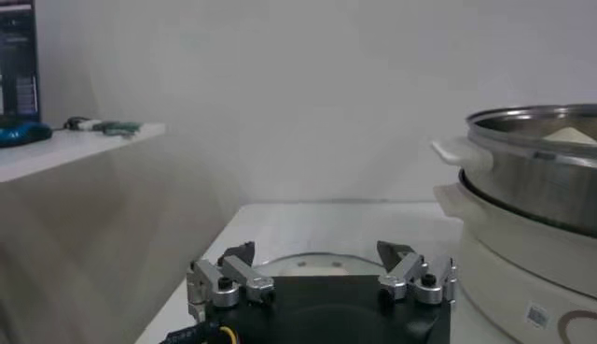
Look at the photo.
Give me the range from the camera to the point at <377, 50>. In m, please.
0.595 m.

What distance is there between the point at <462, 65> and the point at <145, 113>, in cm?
67.9 cm.

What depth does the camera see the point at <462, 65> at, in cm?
58.3 cm.

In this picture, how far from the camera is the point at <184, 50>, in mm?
646 mm.

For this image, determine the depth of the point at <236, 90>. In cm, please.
65.7 cm.

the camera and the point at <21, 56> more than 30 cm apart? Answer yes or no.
Yes.

